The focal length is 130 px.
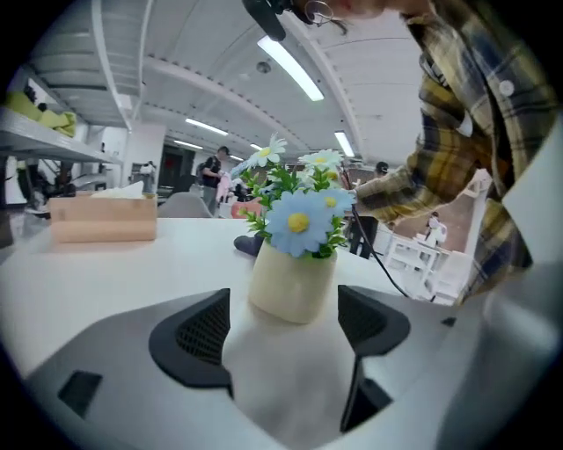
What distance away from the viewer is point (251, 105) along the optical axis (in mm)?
2370

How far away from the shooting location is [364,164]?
3.835 metres

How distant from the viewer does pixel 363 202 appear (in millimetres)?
287

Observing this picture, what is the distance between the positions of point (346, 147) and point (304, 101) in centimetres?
147.6

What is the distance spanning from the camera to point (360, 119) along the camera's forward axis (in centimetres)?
211.3

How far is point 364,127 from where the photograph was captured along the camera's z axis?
2.345 metres

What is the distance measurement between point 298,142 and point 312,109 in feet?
5.562

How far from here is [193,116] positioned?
112.34 inches

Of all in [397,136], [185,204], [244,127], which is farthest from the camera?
[244,127]

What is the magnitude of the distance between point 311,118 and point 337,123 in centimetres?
60.7

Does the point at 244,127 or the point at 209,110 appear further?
the point at 244,127

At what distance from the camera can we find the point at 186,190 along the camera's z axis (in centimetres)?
142.1

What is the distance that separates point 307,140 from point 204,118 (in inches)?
128.84

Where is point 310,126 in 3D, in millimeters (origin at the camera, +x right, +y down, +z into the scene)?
(668, -2563, 2946)

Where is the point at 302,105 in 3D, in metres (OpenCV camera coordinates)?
(0.355, -2.506, 2.206)

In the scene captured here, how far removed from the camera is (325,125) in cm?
276.2

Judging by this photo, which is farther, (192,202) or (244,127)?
(244,127)

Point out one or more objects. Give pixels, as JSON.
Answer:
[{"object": "wooden tissue box", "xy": [102, 218]}, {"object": "cream flower pot", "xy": [293, 282]}]
